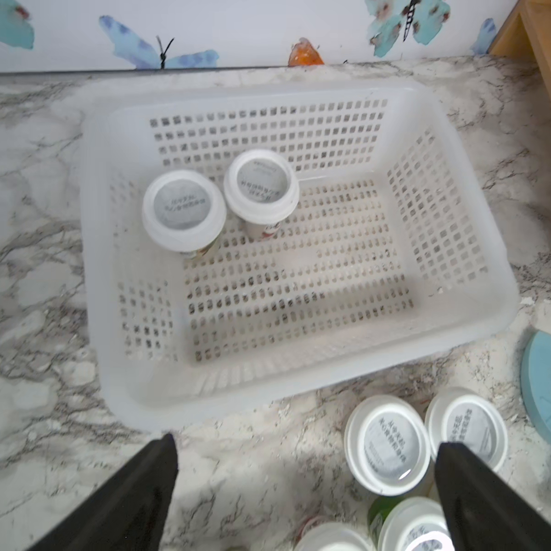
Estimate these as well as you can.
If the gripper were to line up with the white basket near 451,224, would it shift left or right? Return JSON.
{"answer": "right"}
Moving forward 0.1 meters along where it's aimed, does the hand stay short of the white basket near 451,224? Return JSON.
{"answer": true}
